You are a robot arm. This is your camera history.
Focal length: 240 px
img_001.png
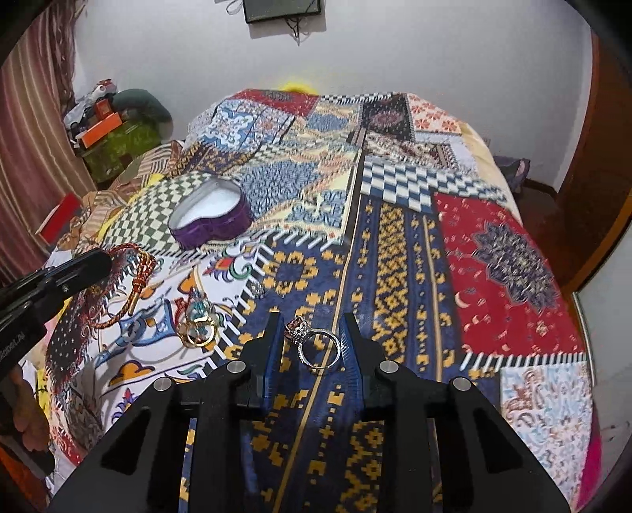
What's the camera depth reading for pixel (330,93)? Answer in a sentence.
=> Along the camera's viewing axis, pixel (330,93) is 112.8 cm out.
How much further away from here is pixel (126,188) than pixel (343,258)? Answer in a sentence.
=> Relative to pixel (343,258), pixel (126,188) is further back by 60.9 cm.
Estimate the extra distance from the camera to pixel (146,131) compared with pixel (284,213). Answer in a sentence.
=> Taking pixel (284,213) as the reference, pixel (146,131) is farther away by 99.6 cm.
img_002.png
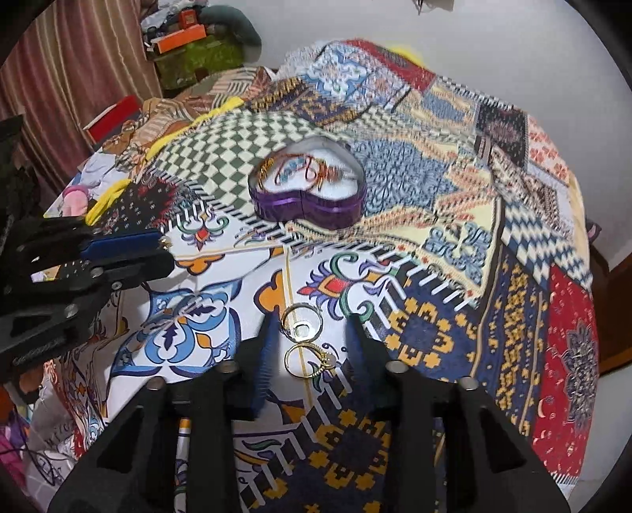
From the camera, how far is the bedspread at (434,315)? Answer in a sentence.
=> The distance between the lens and the bedspread at (434,315) is 12.8 cm.
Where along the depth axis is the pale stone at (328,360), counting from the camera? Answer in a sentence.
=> Measured from the camera, the pale stone at (328,360) is 11.6 cm away.
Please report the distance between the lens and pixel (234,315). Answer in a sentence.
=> Pixel (234,315) sits 12.8 cm from the camera.
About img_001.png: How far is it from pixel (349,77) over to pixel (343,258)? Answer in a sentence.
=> The distance from pixel (349,77) to pixel (343,258) is 132.5 cm.
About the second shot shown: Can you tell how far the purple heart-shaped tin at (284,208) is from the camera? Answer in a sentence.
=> Looking through the camera, the purple heart-shaped tin at (284,208) is about 19.7 cm away.
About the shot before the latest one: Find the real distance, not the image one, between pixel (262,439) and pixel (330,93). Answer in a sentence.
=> The estimated distance from pixel (330,93) to pixel (262,439) is 146.3 cm.
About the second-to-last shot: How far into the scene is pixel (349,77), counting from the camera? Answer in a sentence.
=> The image puts pixel (349,77) at a depth of 103.8 cm.
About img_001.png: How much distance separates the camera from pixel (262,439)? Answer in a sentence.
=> In camera coordinates, pixel (262,439) has a depth of 8.6 cm.
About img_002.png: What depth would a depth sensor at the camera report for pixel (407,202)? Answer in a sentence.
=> Along the camera's viewing axis, pixel (407,202) is 20.2 cm out.
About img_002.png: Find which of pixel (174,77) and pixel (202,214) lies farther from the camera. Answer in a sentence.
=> Of pixel (174,77) and pixel (202,214), the camera is farther from pixel (174,77).
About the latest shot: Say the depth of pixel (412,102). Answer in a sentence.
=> The estimated depth of pixel (412,102) from the camera is 40.0 cm.
